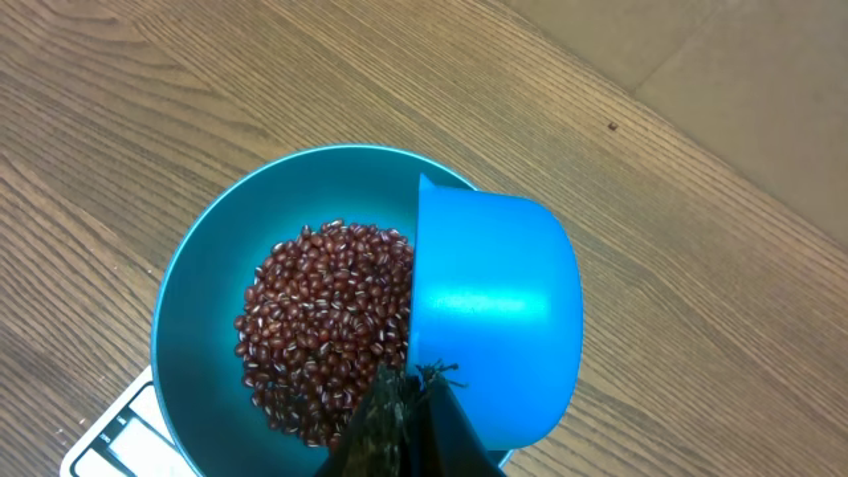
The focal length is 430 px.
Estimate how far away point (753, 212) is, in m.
0.384
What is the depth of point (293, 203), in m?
0.224
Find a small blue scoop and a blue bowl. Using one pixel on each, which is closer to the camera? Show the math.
Small blue scoop: at (496, 280), depth ≈ 10.8 cm
Blue bowl: at (351, 183), depth ≈ 22.9 cm
Depths: 10.8 < 22.9
Answer: small blue scoop
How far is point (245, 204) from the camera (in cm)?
20.1
